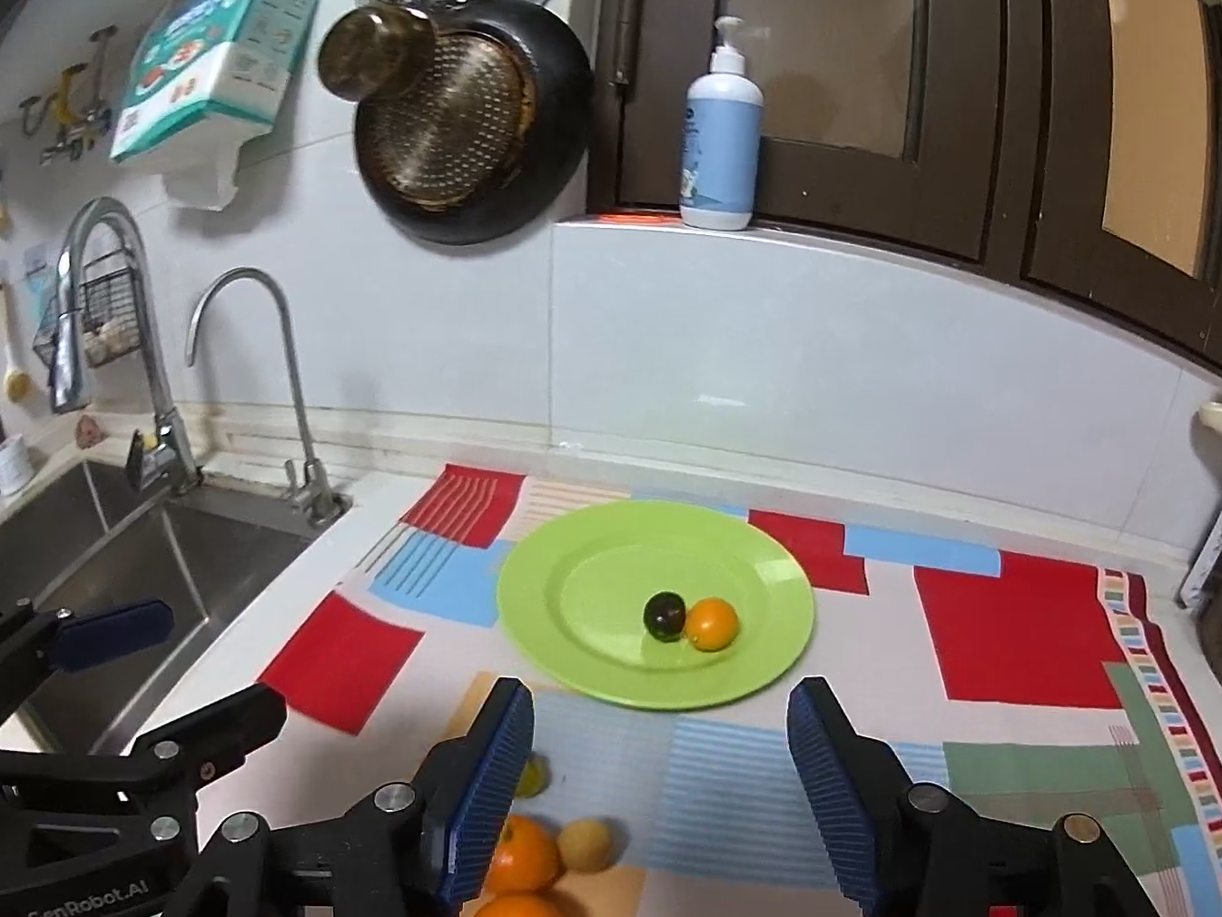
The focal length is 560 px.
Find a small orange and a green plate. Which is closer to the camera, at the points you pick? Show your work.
Small orange: pixel (712, 623), depth ≈ 34.1 cm
Green plate: pixel (580, 568), depth ≈ 41.3 cm
Compare the depths: 34.1 < 41.3
Closer to the camera: small orange
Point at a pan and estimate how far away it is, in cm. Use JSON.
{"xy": [471, 142], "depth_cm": 32.3}
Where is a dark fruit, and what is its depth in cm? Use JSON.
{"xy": [664, 616], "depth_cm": 34.6}
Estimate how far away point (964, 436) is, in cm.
42.5
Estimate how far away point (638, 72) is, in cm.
36.0
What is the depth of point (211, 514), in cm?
47.8
